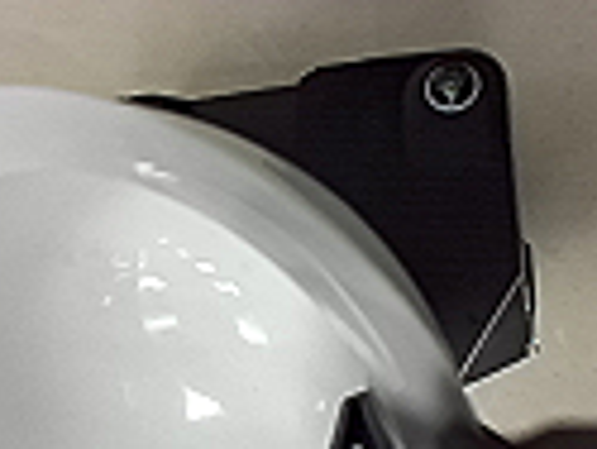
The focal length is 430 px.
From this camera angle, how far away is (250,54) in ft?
2.842

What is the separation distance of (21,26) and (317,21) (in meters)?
0.703

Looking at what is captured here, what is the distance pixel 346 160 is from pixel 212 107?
237 millimetres

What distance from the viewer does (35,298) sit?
0.169m

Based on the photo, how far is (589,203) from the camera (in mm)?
609

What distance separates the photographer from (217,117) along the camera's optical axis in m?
0.579

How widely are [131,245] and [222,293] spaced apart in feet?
0.126

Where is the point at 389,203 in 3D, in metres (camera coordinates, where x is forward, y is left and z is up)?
(0.417, -0.089, 0.021)

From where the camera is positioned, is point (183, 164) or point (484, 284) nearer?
point (183, 164)

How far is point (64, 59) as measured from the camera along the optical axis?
1025mm

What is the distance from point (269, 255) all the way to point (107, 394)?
0.310ft

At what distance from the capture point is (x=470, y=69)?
16.35 inches

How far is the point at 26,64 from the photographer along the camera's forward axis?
102.9 centimetres

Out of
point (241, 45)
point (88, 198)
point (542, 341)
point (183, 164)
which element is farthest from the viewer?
point (241, 45)

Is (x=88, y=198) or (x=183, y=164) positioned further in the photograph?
(x=88, y=198)

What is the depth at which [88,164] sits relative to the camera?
135mm

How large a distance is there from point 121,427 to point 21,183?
9.5 centimetres

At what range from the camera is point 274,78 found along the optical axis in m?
0.836

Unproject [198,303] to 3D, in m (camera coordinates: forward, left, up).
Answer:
(0.165, 0.037, -0.030)

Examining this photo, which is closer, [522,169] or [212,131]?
[212,131]

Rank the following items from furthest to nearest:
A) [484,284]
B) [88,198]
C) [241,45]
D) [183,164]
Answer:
[241,45] → [484,284] → [88,198] → [183,164]

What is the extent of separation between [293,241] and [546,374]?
63.9cm

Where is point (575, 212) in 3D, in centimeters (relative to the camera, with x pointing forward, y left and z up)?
(61.4, -41.4, 1.8)
